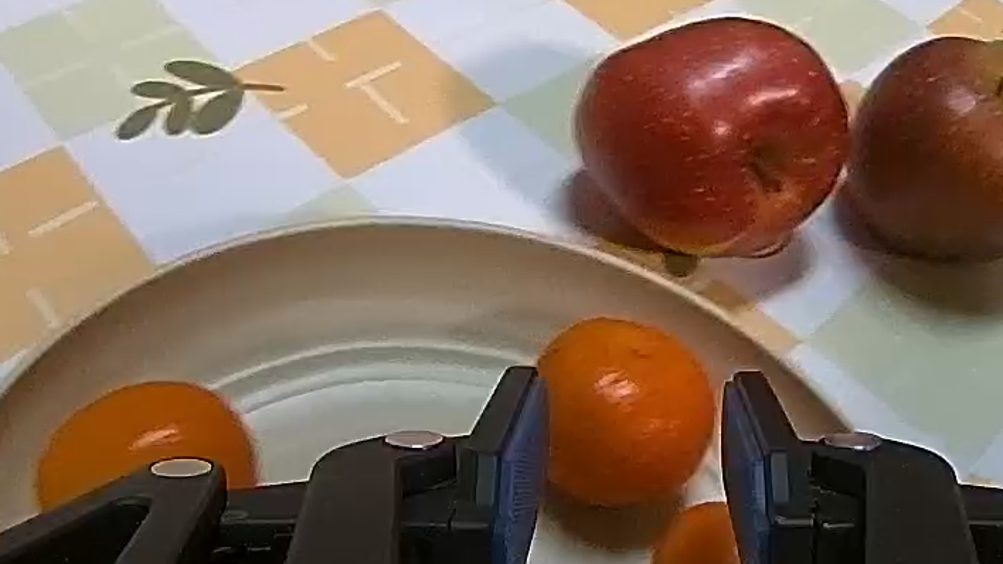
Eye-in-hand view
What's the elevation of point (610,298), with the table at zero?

It's 1 inch up.

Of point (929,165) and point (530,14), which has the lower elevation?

It's point (530,14).

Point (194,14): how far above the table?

Its height is 0 inches.

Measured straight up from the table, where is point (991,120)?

Its height is 2 inches.

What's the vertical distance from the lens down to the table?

The camera is at 8 inches.

